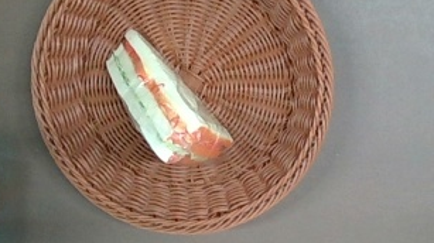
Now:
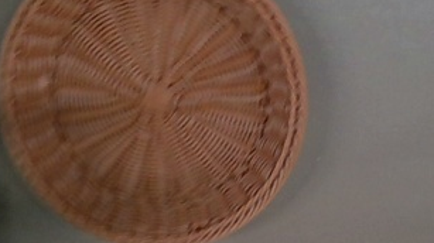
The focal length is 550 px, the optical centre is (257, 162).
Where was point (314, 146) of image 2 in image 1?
[334, 141]
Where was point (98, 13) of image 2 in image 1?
out of view
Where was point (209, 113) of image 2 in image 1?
[235, 103]
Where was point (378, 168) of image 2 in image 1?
[393, 167]
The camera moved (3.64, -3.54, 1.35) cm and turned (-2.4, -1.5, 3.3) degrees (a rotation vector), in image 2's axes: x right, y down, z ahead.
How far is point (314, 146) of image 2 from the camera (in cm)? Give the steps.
Same point in image 1: (334, 141)
Lens distortion: small
With the camera's turn undone = (334, 141) rotated by (2.4, 1.5, -3.3) degrees = (347, 113)
Disparity in x = 347 - 314 = 33 px
Pixels from centre = 347 - 257 = 90 px
Depth = (focal length * move right - pixels from centre * move ahead) / disparity = (550 * 3.64 - 90 * 1.35) / 33 = (2002 - 121.5) / 33 = 1880.5 / 33 = 57.0 cm
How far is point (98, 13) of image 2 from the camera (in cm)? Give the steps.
Same point in image 1: out of view, so can't triangulate
Depth by eye: about 53.6 cm
